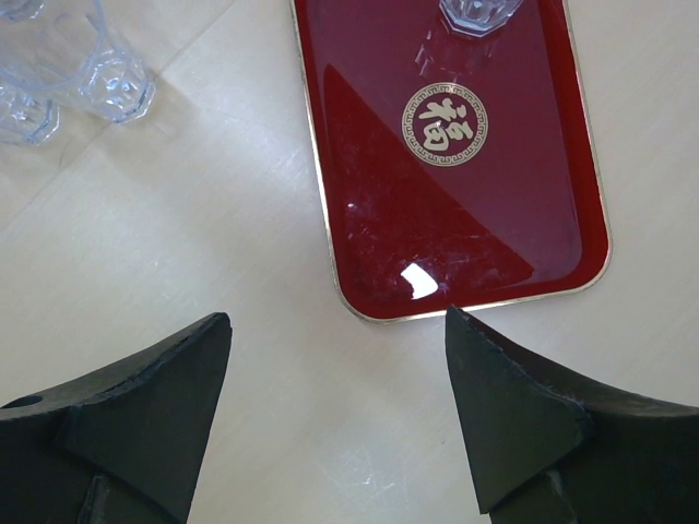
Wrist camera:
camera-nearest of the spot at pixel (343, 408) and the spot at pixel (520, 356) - The spot at pixel (520, 356)
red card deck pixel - Not found
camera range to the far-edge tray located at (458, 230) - 27.6 centimetres
